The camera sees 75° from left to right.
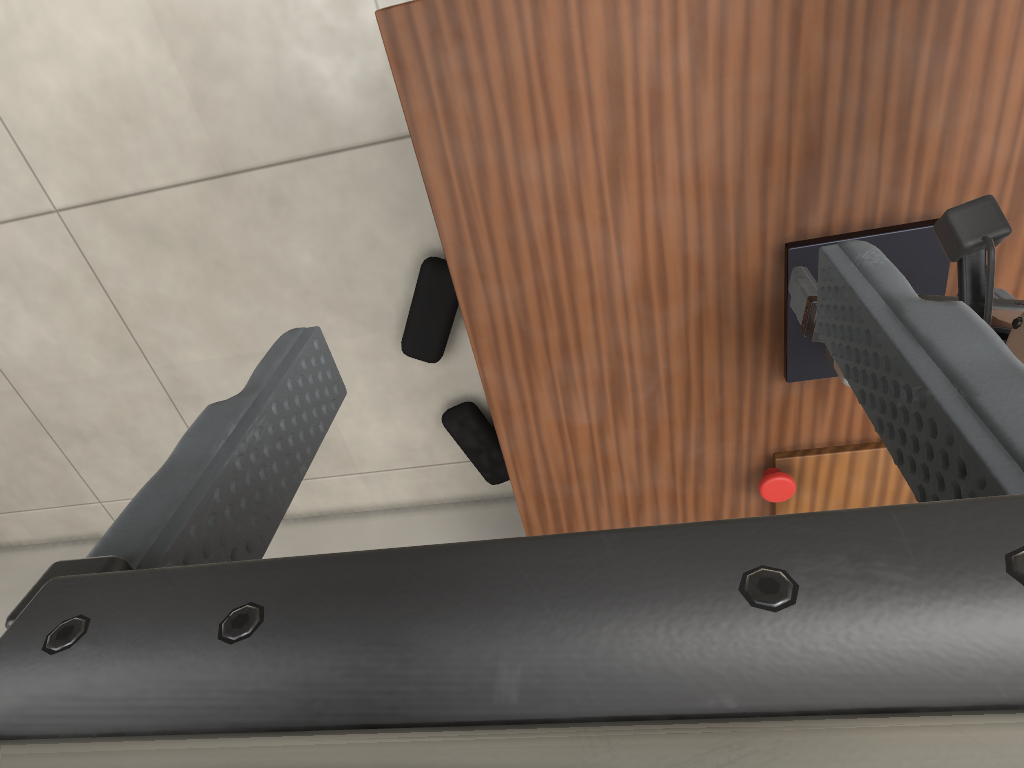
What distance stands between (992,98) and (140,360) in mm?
1900

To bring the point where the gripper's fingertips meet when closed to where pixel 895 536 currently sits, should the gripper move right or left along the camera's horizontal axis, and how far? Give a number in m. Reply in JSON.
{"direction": "right", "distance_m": 0.023}

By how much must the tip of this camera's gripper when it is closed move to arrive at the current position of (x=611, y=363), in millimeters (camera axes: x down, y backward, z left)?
(-7, -502, -87)

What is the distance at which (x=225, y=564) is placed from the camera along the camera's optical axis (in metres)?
0.074

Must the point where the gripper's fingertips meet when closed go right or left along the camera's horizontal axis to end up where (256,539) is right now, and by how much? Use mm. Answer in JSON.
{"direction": "left", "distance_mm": 58}

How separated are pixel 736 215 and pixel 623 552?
0.552 metres

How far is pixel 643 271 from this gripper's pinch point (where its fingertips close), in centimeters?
46.5

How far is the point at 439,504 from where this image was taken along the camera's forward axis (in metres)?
2.007

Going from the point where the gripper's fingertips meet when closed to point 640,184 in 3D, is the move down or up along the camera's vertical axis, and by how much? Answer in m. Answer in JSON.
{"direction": "up", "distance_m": 0.153}

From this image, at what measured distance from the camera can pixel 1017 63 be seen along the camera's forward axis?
481mm

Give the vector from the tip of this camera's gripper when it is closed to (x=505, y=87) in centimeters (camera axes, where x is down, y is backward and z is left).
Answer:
(-21.9, -36.8, 1.6)

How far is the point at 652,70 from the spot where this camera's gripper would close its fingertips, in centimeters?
42.9

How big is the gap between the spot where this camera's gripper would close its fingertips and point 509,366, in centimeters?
51.4

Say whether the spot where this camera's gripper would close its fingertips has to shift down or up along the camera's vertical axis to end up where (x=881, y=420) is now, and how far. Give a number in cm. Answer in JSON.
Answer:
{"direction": "down", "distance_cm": 1.9}

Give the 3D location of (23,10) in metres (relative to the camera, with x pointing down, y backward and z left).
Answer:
(-0.751, -1.332, 0.982)

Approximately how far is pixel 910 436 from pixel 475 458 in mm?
1736

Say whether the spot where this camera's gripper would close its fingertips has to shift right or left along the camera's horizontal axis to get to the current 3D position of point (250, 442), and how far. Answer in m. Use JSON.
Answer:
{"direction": "left", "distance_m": 0.060}

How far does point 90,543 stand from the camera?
2223 mm

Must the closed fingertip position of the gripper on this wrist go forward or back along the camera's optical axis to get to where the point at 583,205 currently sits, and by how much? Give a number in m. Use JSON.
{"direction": "forward", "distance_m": 0.415}

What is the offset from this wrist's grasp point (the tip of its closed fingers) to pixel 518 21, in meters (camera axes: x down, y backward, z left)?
(-0.257, -0.341, 0.006)
